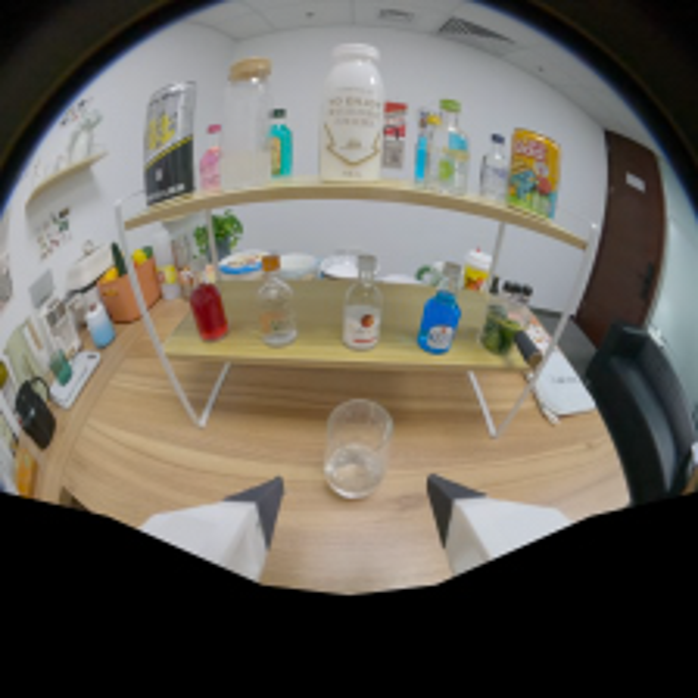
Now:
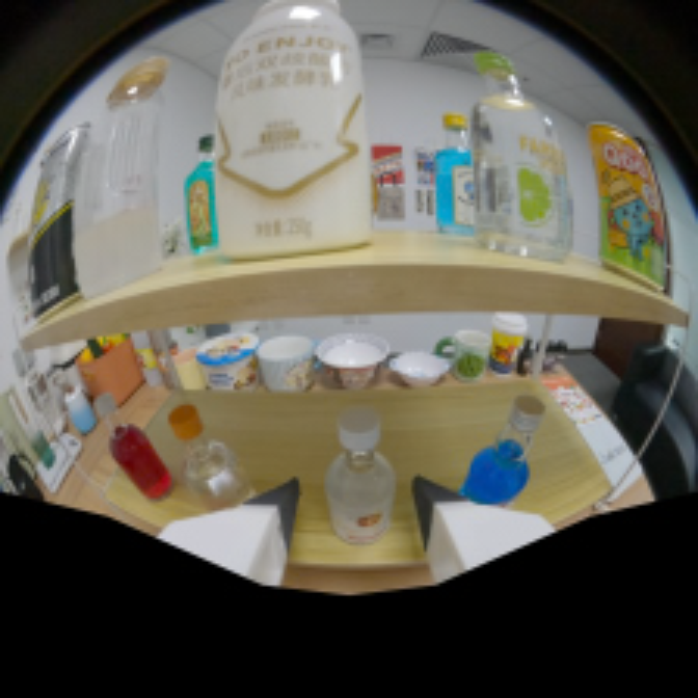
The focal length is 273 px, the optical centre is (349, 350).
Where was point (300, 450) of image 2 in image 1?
[319, 308]
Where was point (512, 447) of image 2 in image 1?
[444, 287]
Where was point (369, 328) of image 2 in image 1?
hidden
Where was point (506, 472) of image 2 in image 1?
[443, 303]
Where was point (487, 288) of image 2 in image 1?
[414, 197]
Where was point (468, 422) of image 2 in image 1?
hidden
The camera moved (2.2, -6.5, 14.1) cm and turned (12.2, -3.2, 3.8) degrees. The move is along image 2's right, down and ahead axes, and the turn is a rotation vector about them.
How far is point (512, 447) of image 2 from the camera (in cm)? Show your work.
Same point in image 1: (444, 287)
Lens distortion: too large to triangulate
Estimated depth ≈ 11.6 cm
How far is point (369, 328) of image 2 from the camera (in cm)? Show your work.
Same point in image 1: hidden, so can't triangulate
Estimated depth ≈ 205.5 cm
